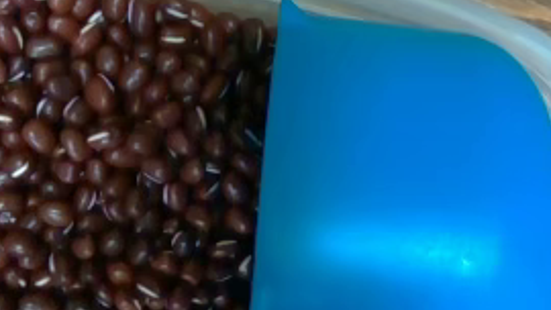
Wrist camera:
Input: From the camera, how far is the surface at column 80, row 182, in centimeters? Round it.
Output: 14 centimeters.
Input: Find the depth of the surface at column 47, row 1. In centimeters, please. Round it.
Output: 14 centimeters.
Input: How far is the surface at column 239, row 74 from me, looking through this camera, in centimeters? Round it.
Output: 15 centimeters.
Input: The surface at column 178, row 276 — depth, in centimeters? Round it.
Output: 15 centimeters.
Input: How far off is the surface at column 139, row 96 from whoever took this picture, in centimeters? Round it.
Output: 14 centimeters.
